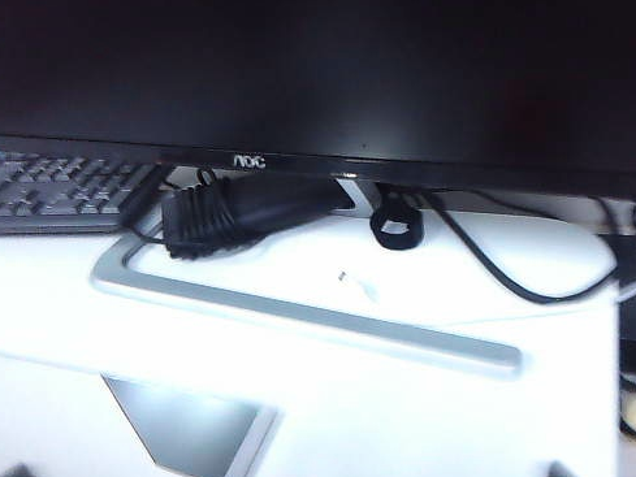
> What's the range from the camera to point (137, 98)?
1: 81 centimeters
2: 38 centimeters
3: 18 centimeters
2
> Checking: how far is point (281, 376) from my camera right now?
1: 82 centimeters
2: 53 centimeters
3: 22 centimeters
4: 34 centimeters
4
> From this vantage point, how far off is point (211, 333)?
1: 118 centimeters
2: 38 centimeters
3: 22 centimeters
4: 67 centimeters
2
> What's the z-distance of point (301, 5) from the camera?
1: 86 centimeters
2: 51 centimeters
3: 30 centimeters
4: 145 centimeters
3
